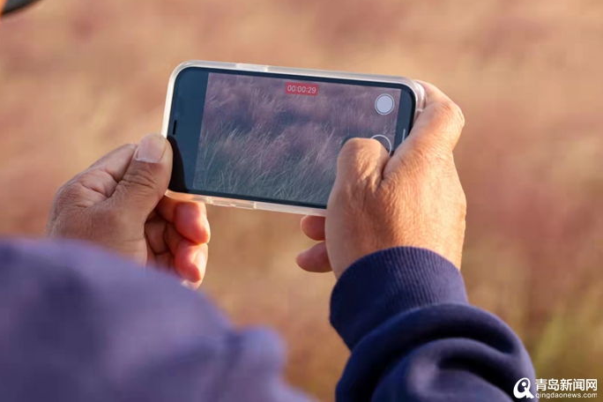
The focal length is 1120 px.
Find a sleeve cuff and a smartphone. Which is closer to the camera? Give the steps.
Sleeve cuff: at (390, 289), depth ≈ 55.0 cm
Smartphone: at (275, 131), depth ≈ 67.8 cm
Depths: 55.0 < 67.8
Answer: sleeve cuff
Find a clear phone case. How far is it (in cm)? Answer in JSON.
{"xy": [287, 71], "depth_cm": 67.7}
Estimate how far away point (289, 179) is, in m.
0.669
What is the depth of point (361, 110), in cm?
66.2
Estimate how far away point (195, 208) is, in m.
0.699
